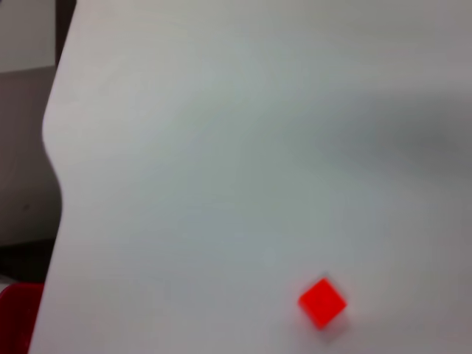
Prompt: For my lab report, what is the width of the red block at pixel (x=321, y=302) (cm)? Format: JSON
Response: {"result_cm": 1.7}

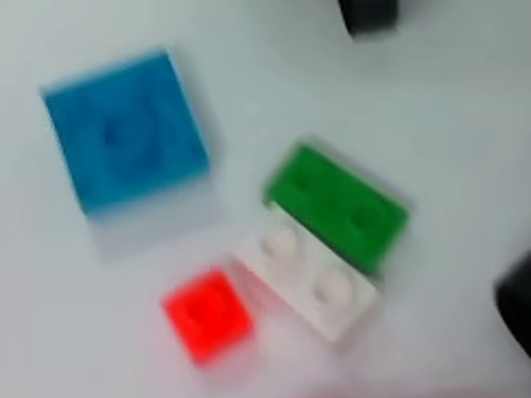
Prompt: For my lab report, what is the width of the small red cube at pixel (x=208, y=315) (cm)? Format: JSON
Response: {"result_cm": 1.5}

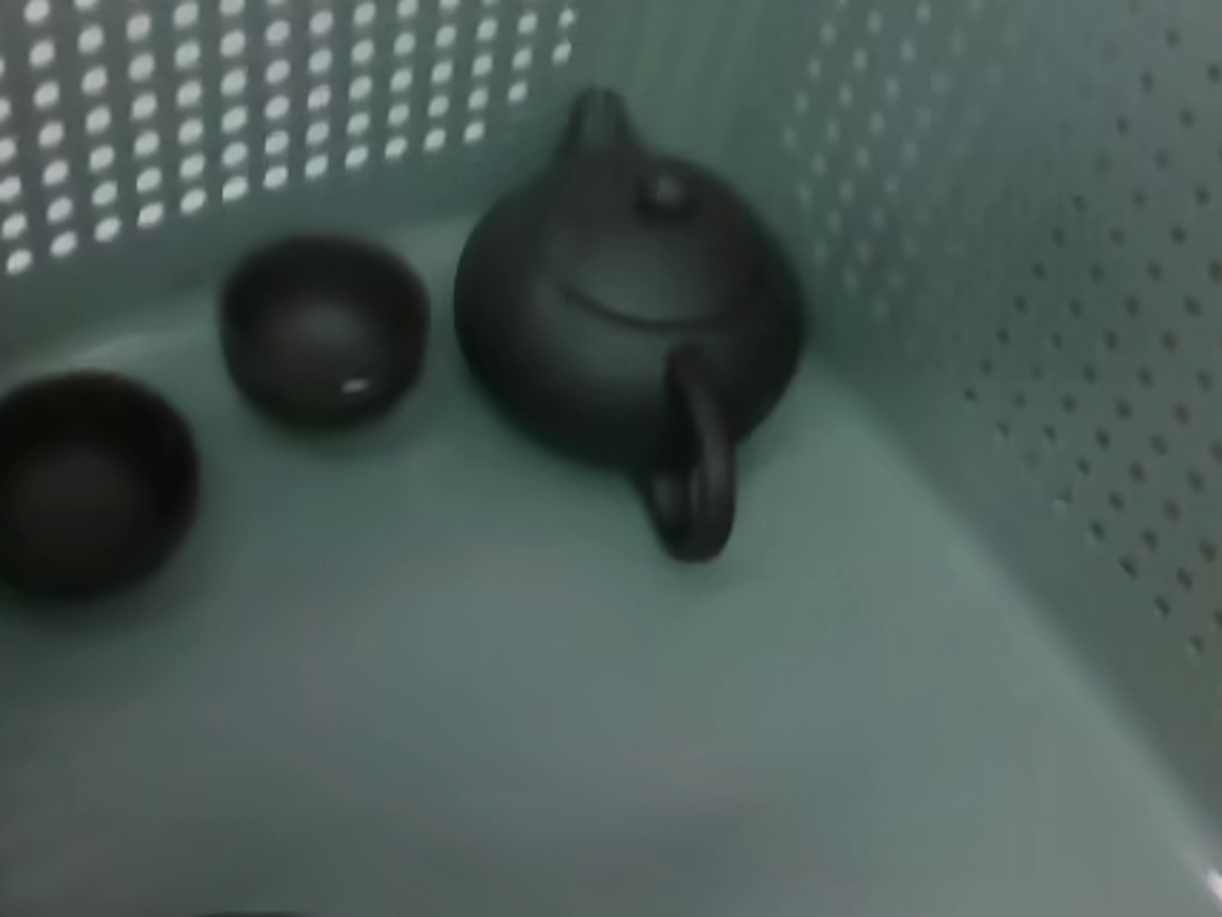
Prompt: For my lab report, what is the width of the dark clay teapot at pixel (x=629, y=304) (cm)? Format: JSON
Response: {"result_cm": 8.0}

